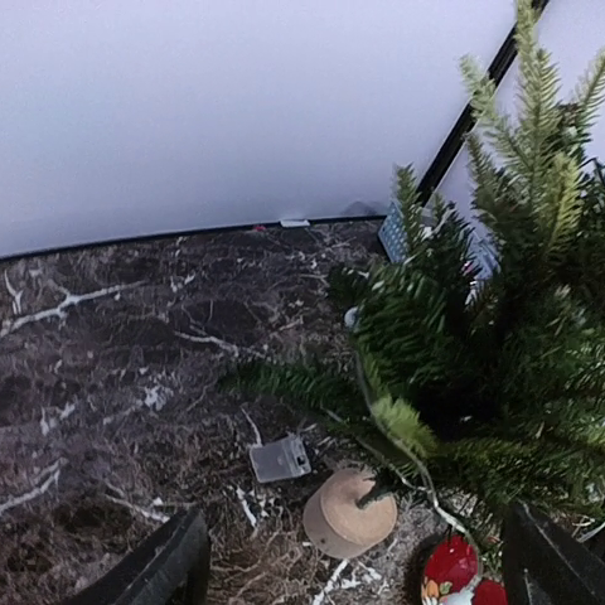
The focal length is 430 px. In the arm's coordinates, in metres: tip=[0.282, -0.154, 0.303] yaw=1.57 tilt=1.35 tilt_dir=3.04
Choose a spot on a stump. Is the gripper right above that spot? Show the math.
Stump: at (348, 511)
Going straight down, the gripper lands: below the image
Gap right in the image ≈ 0.102 m
Gap up in the image ≈ 0.126 m
Image right, in the arm's axes = (cos(yaw), sin(yaw)) = (cos(1.57), sin(1.57)) = (0.001, 1.000)
Image up, in the arm's axes = (-sin(yaw), cos(yaw)) = (-1.000, 0.001)
Move = gap right × image right + gap up × image up = 0.102 × (0.001, 1.000) + 0.126 × (-1.000, 0.001) = (-0.126, 0.102) m
Goal = tip + move = (0.282, -0.154) + (-0.126, 0.102) = (0.156, -0.052) m
Length of the move = √((-0.126)² + 0.102²) = 0.162 m
Lined up (within 0.02 m)? 0.162 ≥ 0.02, so no
